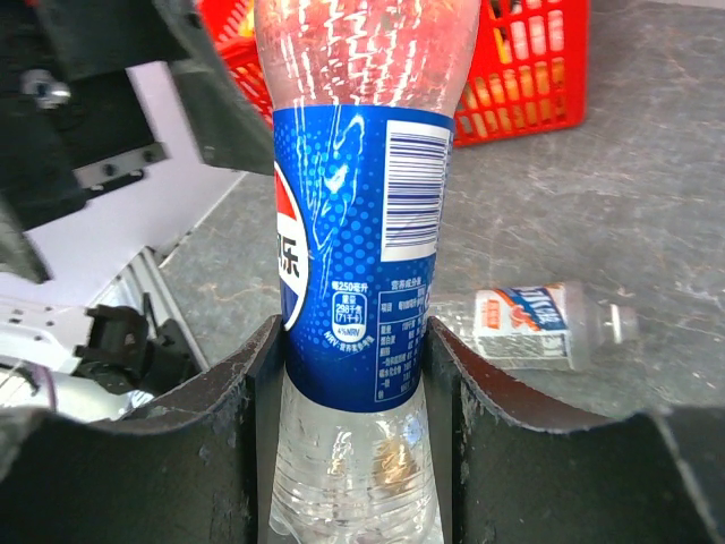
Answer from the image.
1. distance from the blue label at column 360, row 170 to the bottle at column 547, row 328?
28.4 cm.
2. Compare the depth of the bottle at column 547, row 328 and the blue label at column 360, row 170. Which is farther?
The bottle.
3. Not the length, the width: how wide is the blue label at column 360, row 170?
4.2 cm.
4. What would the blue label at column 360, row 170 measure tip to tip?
7.9 cm.
